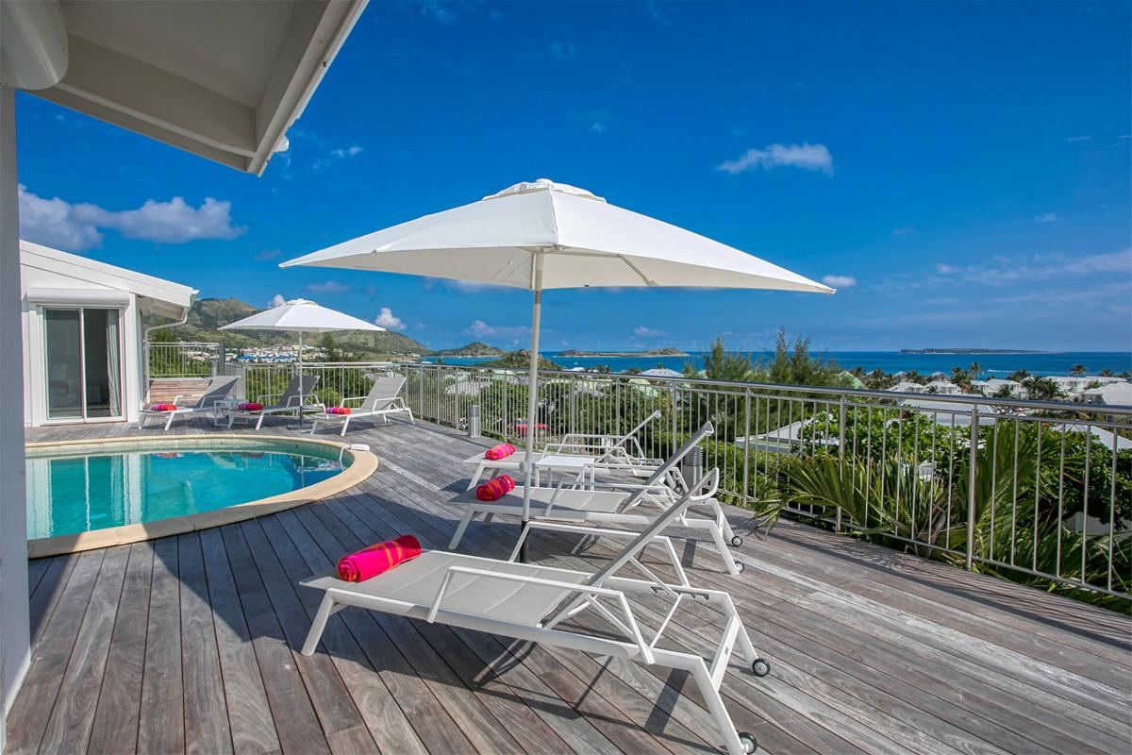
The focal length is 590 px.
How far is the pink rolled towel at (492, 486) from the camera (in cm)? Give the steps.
Edges: (476, 498), (513, 479)
True size ≈ 29.0 cm
Size in pixels = √((513 − 476)² + (498 − 479)²) = 42 px
Depth = focal length × true size ÷ size in pixels = 590 × 29.0 ÷ 42 = 407.4 cm
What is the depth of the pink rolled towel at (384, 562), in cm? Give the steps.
Edges: (337, 576), (420, 542)
True size ≈ 42.2 cm
Size in pixels = √((420 − 337)² + (576 − 542)²) = 90 px
Depth = focal length × true size ÷ size in pixels = 590 × 42.2 ÷ 90 = 276.6 cm
